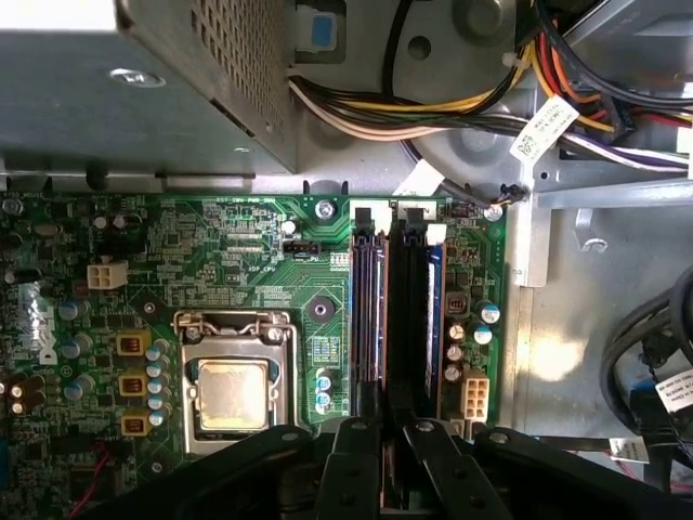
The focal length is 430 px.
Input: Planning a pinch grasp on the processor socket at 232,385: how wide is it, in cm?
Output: 3
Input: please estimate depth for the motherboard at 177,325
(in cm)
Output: 18
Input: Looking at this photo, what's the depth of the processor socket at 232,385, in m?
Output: 0.19
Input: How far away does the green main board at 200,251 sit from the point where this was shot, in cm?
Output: 18
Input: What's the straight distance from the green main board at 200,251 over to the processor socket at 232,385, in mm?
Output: 60
